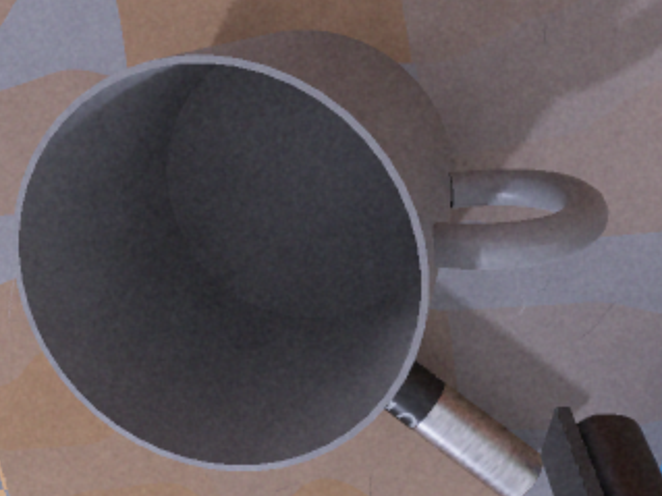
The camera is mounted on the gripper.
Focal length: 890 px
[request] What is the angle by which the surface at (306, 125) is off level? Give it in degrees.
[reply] 0 degrees.
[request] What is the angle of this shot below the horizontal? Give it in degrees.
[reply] 70 degrees.
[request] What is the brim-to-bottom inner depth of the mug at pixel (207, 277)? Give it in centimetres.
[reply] 9.1 centimetres.
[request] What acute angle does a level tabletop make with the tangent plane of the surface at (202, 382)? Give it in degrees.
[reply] 90 degrees.
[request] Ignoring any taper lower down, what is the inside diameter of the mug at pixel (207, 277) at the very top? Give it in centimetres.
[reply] 9.1 centimetres.
